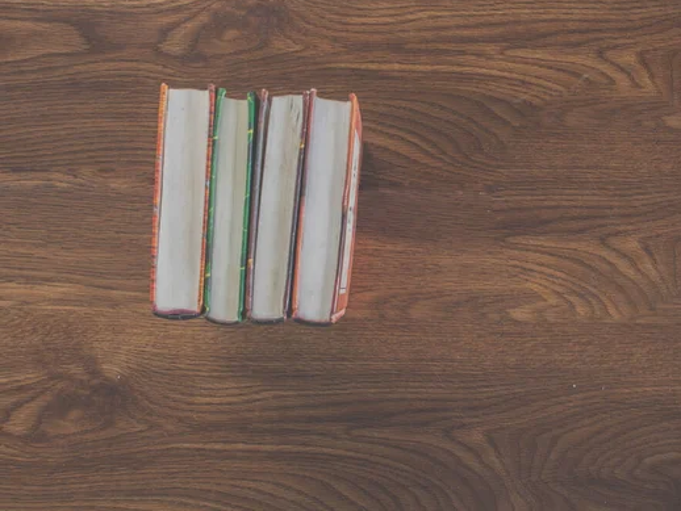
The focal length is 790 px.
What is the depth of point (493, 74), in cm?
82.4
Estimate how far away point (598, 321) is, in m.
0.826
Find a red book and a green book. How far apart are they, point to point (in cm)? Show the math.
Red book: pixel (326, 210), depth ≈ 72.9 cm
Green book: pixel (230, 206), depth ≈ 71.8 cm
Gap across the image ≈ 8.6 cm
Depth gap = 72.9 - 71.8 = 1.1 cm
Total distance = √(gap across the image² + depth gap²) = √(8.6² + 1.1²) = 8.7 cm
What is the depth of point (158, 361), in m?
0.816
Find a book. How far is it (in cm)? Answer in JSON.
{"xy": [180, 200], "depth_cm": 71.7}
